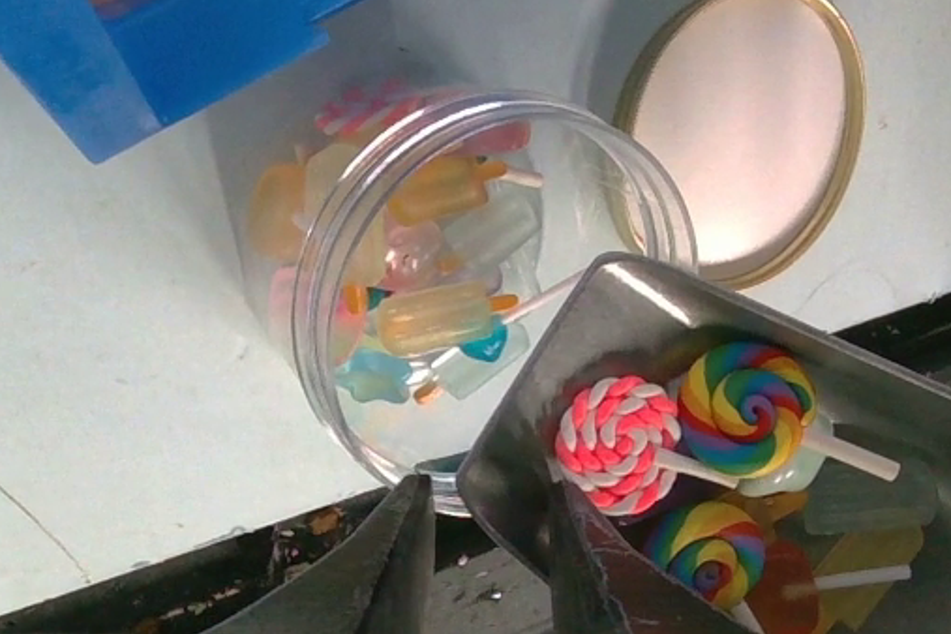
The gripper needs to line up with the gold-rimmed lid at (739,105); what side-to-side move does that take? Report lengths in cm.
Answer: right by 7.1 cm
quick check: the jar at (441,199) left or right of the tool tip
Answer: left
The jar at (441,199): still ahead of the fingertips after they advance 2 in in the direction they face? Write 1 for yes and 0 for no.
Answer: 1
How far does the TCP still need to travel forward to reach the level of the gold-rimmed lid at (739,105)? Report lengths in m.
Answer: 0.128 m
